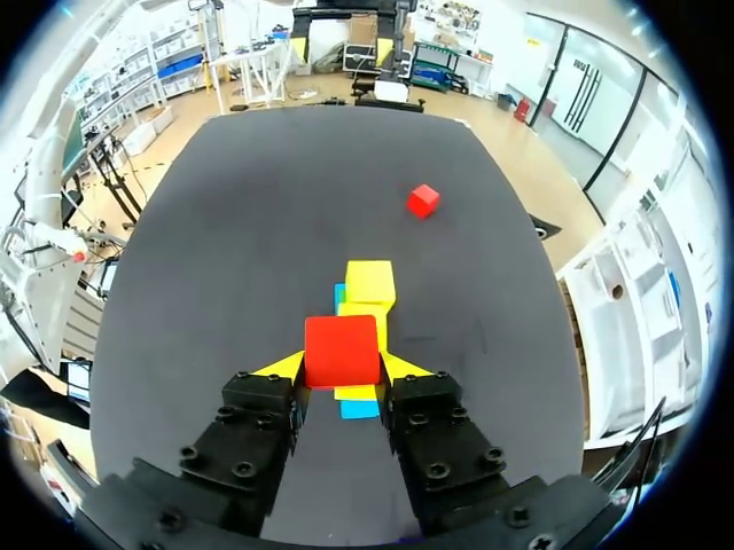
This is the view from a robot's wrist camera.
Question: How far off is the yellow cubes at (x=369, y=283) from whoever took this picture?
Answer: Around 156 mm.

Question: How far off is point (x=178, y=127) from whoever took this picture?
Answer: Around 2016 mm.

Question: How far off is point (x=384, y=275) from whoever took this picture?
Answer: Around 160 mm.

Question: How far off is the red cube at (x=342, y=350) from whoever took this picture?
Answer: Around 100 mm.

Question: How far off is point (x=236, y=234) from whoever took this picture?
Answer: Around 277 mm.

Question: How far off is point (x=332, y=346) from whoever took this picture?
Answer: Around 101 mm.

